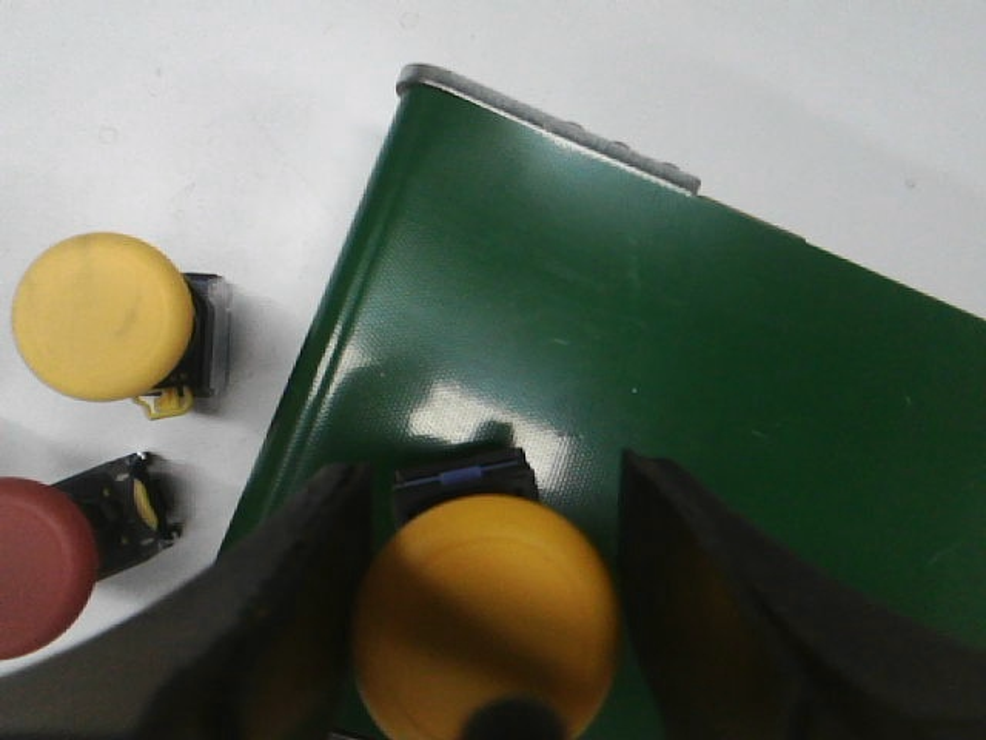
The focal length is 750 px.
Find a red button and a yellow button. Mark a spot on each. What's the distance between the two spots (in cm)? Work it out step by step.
Red button: at (50, 558), depth ≈ 16.1 cm
Yellow button: at (103, 312), depth ≈ 17.0 cm
Gap across the image ≈ 5.3 cm
Depth gap = 17.0 - 16.1 = 0.9 cm
Total distance = √(gap across the image² + depth gap²) = √(5.3² + 0.9²) = 5.4 cm
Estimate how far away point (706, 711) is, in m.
0.088
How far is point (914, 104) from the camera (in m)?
0.288
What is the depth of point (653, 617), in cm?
10.8
